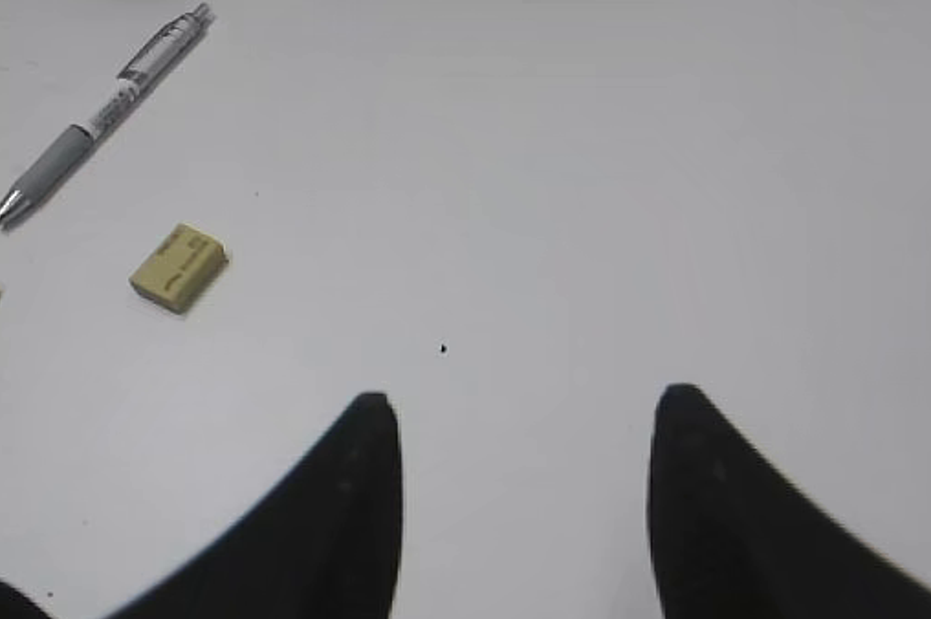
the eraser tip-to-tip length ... 33 mm
